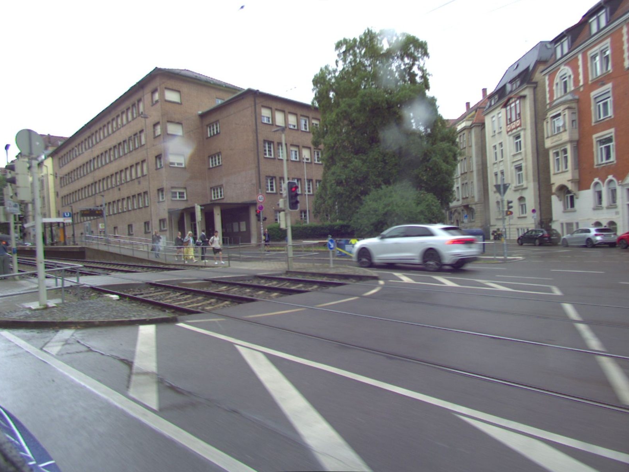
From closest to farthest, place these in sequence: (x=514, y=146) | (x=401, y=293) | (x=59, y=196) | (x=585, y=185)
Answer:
(x=401, y=293)
(x=585, y=185)
(x=514, y=146)
(x=59, y=196)

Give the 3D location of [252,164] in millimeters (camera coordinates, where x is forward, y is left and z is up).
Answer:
(37476, 5819, 6630)

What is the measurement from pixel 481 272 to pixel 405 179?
545 inches

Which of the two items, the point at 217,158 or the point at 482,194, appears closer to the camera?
the point at 217,158

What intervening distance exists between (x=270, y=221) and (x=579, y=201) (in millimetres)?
28261

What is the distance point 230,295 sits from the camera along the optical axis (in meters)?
10.1

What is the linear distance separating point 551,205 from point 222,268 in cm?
3852

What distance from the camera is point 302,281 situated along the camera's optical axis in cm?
1246

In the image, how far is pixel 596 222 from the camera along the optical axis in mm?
32406

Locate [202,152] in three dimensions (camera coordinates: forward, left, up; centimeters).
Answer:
(4355, 1234, 893)

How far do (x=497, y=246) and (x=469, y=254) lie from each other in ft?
3.27

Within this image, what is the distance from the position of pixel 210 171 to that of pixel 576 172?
35.8 m

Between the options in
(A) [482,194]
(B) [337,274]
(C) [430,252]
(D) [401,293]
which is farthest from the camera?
(A) [482,194]

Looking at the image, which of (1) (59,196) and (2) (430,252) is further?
(1) (59,196)

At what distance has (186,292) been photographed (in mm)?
11634

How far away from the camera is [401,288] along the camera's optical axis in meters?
9.57

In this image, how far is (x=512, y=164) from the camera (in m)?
44.7

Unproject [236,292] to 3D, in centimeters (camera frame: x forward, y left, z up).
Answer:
(1100, 216, -153)

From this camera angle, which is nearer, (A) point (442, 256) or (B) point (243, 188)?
(A) point (442, 256)

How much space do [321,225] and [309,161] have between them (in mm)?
10476

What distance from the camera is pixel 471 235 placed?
1234cm

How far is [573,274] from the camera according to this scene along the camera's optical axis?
428 inches

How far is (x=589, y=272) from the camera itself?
1179 centimetres
